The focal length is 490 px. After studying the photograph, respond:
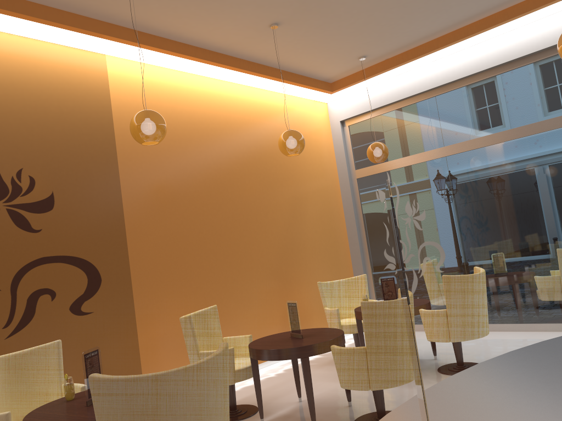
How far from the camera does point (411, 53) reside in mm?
6748

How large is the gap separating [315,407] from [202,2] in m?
4.04

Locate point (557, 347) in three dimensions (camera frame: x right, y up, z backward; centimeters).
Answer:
(73, -37, -129)

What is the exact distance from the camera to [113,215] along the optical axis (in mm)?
5087

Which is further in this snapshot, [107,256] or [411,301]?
[107,256]

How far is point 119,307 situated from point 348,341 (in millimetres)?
3728

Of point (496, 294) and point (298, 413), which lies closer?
point (298, 413)

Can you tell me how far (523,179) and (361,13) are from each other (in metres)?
3.00

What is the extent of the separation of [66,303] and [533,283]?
554 centimetres

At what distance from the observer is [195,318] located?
16.2 feet

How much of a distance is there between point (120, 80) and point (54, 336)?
9.14ft

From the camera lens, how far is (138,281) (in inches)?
203

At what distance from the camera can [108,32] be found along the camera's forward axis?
4.89 meters

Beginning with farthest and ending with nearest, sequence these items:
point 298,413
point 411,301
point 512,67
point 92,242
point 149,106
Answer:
point 512,67, point 149,106, point 92,242, point 298,413, point 411,301

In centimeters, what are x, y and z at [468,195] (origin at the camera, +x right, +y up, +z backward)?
(262, 21, -680)

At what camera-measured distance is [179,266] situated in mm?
5579

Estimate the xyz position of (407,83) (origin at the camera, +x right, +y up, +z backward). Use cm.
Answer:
(189, 190, -728)

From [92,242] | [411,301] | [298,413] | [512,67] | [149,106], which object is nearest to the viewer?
[411,301]

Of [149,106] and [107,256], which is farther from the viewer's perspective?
[149,106]

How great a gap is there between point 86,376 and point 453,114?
19.1 feet

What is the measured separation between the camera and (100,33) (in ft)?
15.8

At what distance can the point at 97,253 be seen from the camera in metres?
4.89

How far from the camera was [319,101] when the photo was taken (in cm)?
814
